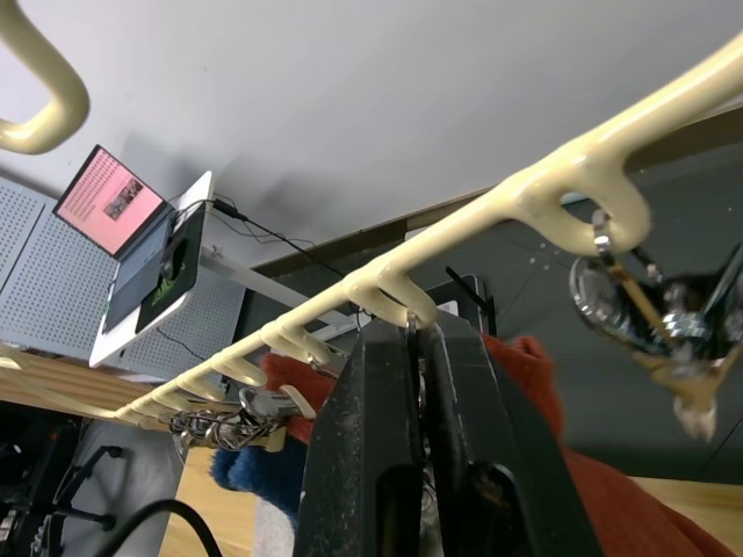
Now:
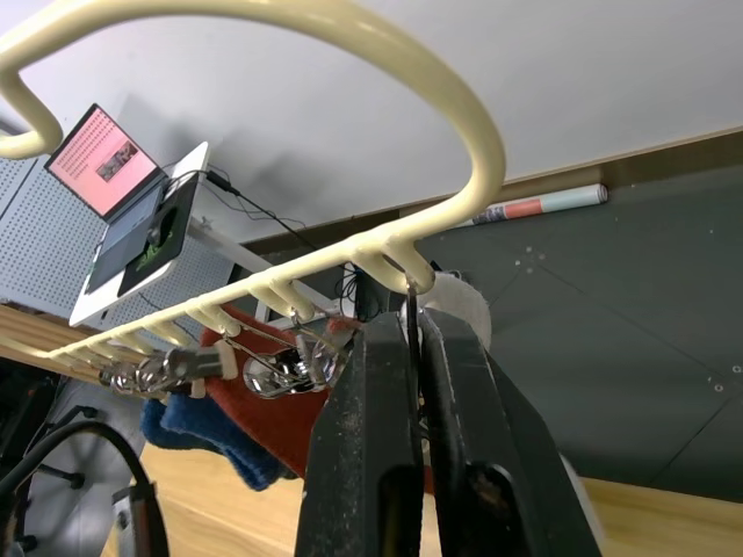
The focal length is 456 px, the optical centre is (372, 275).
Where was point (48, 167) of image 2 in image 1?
[56, 212]
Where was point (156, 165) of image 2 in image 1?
[162, 199]
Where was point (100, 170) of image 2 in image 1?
[107, 209]
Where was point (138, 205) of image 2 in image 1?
[148, 241]
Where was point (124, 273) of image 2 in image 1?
[140, 309]
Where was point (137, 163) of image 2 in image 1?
[143, 198]
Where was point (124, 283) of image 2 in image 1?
[141, 319]
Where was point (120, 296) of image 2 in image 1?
[137, 333]
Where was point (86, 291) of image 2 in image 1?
[103, 331]
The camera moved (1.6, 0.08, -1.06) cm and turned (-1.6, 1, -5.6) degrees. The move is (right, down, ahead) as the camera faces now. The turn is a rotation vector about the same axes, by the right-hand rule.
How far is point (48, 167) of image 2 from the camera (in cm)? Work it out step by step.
Same point in image 1: (56, 212)
Lens distortion: small
Without the rotation = (56, 212) rotated by (1.6, -1, 5.6) degrees = (51, 167)
Shift in x = 51 − 48 = 3 px, too small to triangulate
Depth by eye ≈ 120.8 cm
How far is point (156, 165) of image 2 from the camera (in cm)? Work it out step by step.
Same point in image 1: (162, 199)
Lens distortion: small
Without the rotation = (162, 199) rotated by (1.6, -1, 5.6) degrees = (160, 164)
Shift in x = 160 − 156 = 4 px, too small to triangulate
Depth by eye ≈ 118.1 cm
